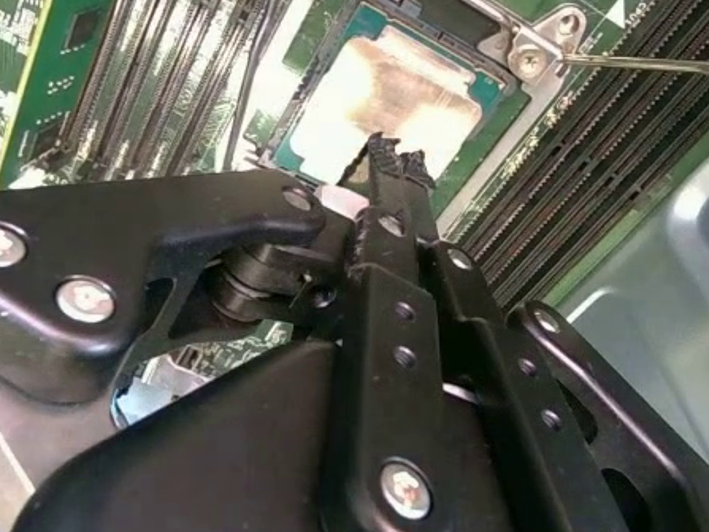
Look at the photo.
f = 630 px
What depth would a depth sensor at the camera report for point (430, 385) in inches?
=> The camera is 3.2 inches from point (430, 385).
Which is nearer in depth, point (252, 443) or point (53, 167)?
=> The closer one is point (252, 443).
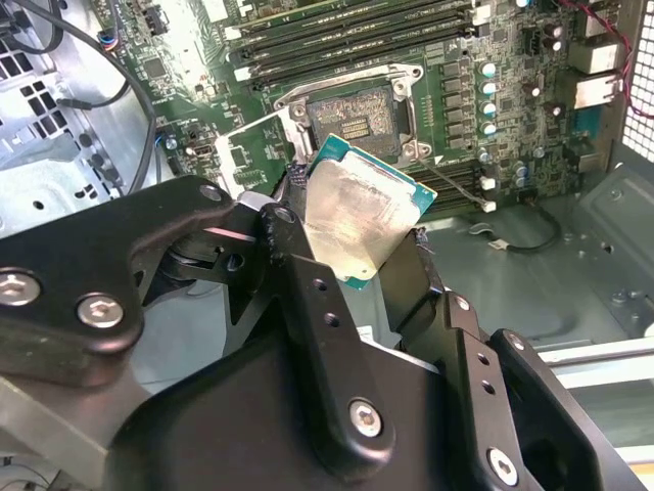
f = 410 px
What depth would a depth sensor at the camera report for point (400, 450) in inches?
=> The camera is 2.7 inches from point (400, 450).
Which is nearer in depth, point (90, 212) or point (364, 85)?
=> The closer one is point (90, 212).
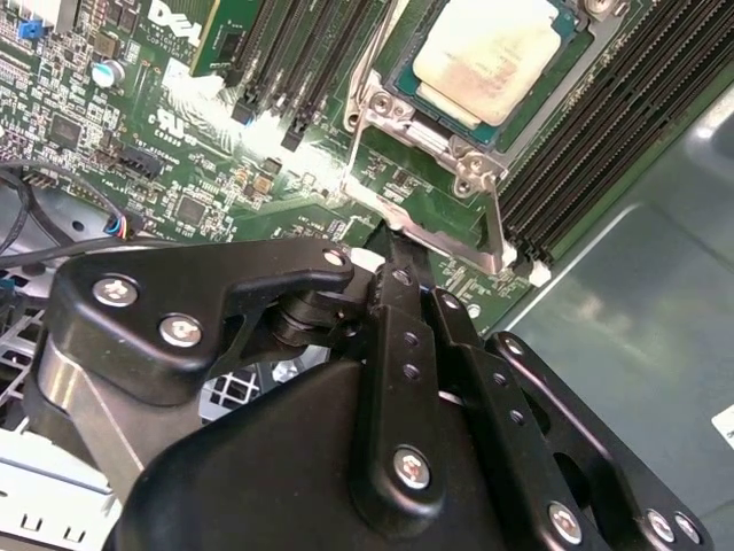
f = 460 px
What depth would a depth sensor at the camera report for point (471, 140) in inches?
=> The camera is 7.3 inches from point (471, 140).
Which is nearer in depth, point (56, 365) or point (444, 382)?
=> The closer one is point (56, 365).
